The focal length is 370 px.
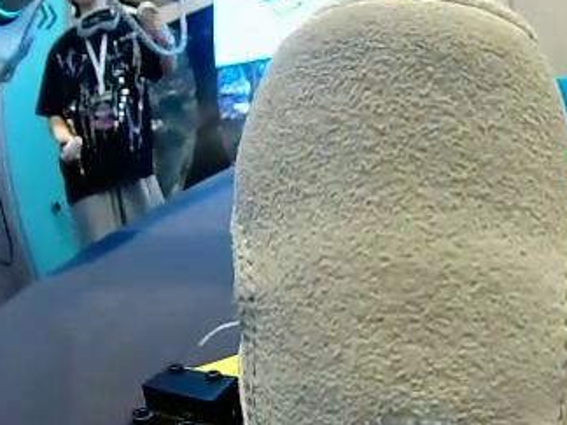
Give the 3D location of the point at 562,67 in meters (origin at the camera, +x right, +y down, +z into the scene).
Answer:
(1.622, -0.933, 1.643)

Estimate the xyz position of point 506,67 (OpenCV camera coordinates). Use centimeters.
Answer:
(4.0, -2.8, 5.6)

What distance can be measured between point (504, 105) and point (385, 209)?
29mm

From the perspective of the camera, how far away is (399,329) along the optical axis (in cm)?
5.4

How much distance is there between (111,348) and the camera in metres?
0.206

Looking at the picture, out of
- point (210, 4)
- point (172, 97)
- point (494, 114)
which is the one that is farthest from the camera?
point (172, 97)

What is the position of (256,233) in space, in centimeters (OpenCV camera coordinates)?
(-0.5, 0.4, 7.1)

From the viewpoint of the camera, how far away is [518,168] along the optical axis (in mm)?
54

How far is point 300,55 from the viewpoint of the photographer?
70 mm

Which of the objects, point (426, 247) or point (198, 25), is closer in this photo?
point (426, 247)

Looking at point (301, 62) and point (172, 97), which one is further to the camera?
point (172, 97)

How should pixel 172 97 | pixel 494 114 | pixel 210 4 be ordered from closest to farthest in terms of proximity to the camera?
pixel 494 114 → pixel 210 4 → pixel 172 97

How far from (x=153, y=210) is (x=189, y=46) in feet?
6.839

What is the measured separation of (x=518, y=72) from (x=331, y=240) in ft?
0.157

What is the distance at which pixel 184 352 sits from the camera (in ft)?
0.632

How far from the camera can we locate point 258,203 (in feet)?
0.235

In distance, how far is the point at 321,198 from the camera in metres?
0.064

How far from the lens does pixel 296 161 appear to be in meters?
0.067

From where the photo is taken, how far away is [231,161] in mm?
2305

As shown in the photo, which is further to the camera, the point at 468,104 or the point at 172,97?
the point at 172,97

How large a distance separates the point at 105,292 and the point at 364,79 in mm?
304

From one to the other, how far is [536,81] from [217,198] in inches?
21.86
